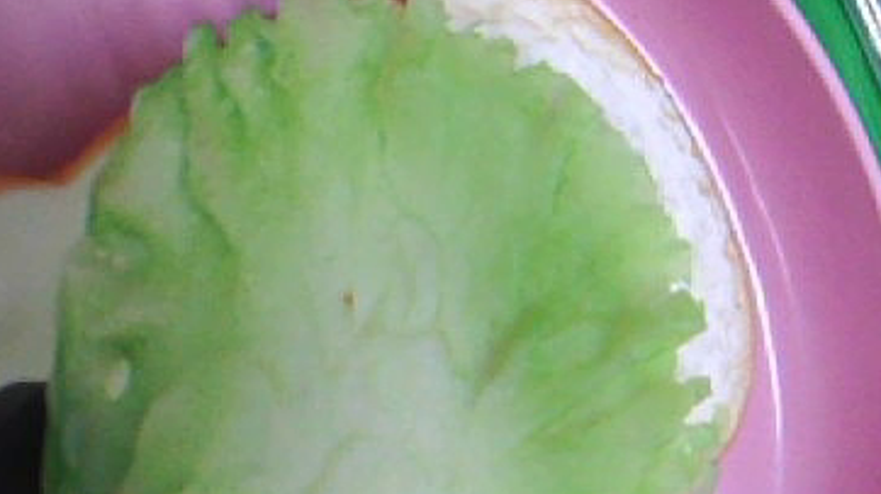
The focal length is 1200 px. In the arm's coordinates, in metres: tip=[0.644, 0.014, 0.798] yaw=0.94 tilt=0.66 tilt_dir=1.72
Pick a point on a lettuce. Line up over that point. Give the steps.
Lettuce: at (383, 473)
Where the gripper would land: (340, 408)
Error right in the picture ~ 0.007 m
Error up in the picture ~ -0.008 m
Picture right, in the arm's axes = (cos(yaw), sin(yaw)) = (cos(0.94), sin(0.94)) = (0.590, 0.808)
Picture up, in the arm's axes = (-sin(yaw), cos(yaw)) = (-0.808, 0.590)
Move = error right * picture right + error up * picture up = 0.007 * (0.590, 0.808) + (-0.008) * (-0.808, 0.590) = (0.011, 0.001) m
Target = tip + move = (0.644, 0.014) + (0.011, 0.001) = (0.655, 0.015) m
Length of the move = sqrt(0.011**2 + 0.001**2) = 0.011 m
Lined up to begin with (within 0.02 m)? 0.011 < 0.02, so yes
